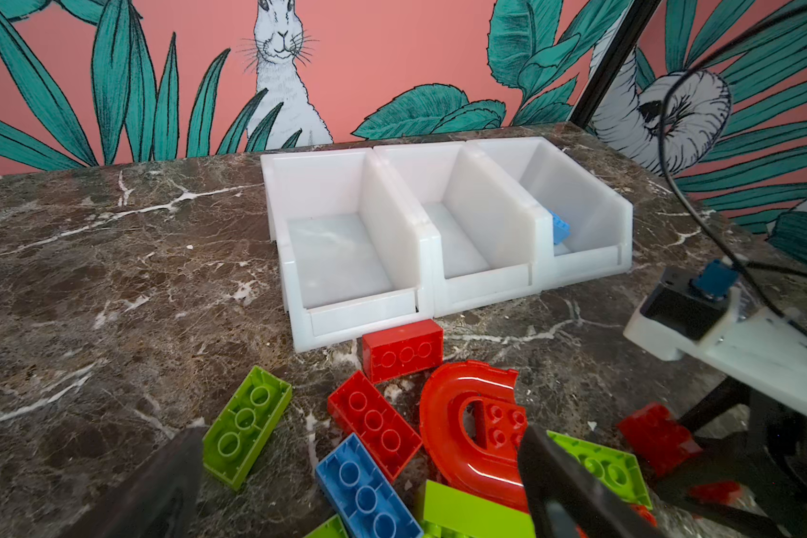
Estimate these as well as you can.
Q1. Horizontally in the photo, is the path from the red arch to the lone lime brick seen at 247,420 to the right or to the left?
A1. left

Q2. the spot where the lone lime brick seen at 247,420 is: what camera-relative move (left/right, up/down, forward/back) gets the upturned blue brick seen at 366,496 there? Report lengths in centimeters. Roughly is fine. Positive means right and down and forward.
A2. (-8, -3, 3)

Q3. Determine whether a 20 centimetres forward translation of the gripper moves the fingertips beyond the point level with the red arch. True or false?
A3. true

